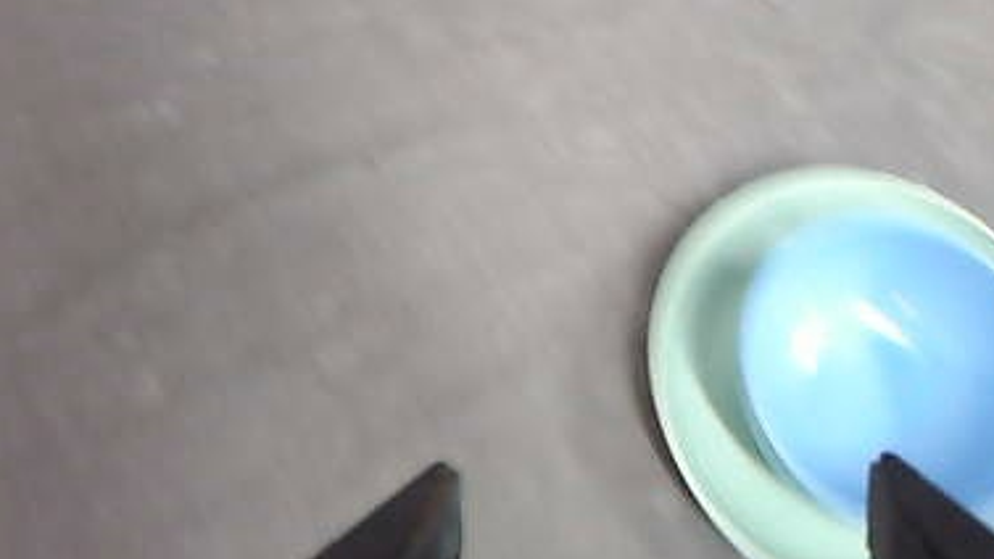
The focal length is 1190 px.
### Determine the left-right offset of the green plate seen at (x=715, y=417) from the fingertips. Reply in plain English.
The TCP must translate sideways to align with the green plate seen at (x=715, y=417), by 19 millimetres to the right.

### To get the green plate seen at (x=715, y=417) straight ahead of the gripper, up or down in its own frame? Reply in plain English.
For pointing at the green plate seen at (x=715, y=417), the required vertical shift in the end effector's frame is down.

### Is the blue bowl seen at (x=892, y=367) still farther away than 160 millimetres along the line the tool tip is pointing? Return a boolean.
True

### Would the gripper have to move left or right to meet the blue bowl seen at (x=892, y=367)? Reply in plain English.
Aligning the TCP with the blue bowl seen at (x=892, y=367) requires a shift to the right.

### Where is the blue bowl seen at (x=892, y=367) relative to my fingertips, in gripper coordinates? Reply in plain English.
The hand-frame displacement from the fingertips to the blue bowl seen at (x=892, y=367) is 100 millimetres to the right, 186 millimetres down and 375 millimetres forward.

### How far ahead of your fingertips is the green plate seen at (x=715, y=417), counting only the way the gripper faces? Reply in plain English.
Only counting the approach direction, the green plate seen at (x=715, y=417) is forward of the fingertip plane by 338 millimetres.

